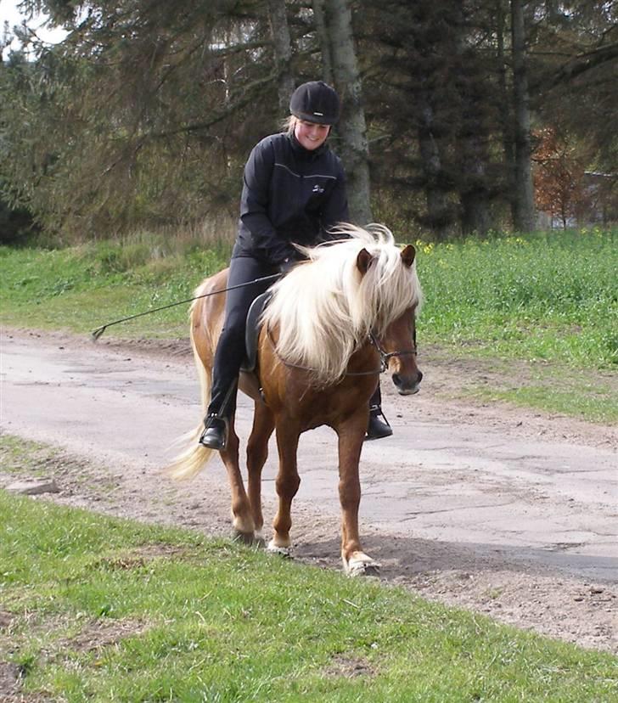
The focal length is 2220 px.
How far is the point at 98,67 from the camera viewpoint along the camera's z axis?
46.9 meters

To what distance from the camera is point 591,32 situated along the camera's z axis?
61.9 m

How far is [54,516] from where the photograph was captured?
14501 mm

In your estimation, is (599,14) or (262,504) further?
(599,14)

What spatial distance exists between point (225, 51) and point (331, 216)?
123 feet

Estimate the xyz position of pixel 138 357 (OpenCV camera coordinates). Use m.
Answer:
(-2.51, 0.09, 32.82)

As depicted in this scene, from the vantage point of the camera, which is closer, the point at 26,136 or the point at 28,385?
the point at 28,385

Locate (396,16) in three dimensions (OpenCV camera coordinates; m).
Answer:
(2.16, -8.30, 55.12)

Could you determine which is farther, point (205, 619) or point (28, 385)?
point (28, 385)

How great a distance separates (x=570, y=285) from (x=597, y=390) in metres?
9.26

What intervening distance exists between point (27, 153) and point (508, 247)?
42.1ft

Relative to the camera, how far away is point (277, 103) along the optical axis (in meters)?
53.3

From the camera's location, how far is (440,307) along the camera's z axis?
3369cm

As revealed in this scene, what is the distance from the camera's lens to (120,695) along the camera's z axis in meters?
8.62

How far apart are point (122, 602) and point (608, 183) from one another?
6340 cm

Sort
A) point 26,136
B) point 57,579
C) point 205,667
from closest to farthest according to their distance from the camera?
point 205,667 < point 57,579 < point 26,136

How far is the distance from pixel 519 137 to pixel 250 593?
49.6 m

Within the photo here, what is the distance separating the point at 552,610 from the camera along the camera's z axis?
11.4 meters

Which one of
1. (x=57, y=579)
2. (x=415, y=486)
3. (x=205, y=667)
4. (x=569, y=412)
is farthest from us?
(x=569, y=412)

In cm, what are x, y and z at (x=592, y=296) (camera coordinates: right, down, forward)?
(414, -80, 3245)

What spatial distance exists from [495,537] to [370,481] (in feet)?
10.8

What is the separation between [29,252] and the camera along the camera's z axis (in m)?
64.6

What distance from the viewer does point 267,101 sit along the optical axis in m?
53.2
